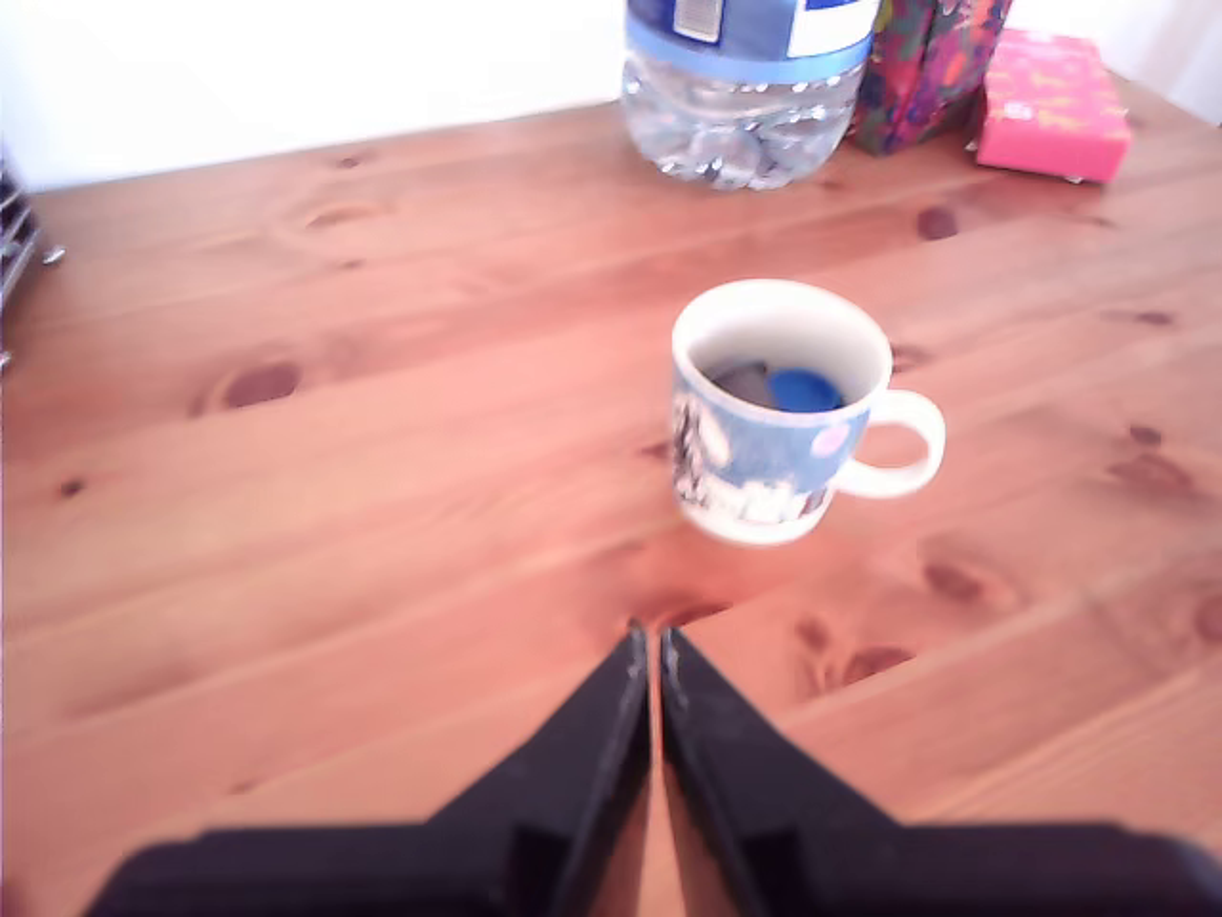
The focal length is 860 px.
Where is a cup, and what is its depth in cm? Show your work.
Position in the image: (760, 472)
Edges: (673, 412), (940, 412)
Size in the image = 940 - 673 = 267 px
Physical size ≈ 10.1 cm
Depth = focal length × physical size / size in the image = 860 × 10.1 / 267 = 32.5 cm
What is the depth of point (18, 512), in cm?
35.4
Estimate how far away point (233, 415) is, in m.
0.397
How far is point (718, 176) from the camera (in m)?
0.547
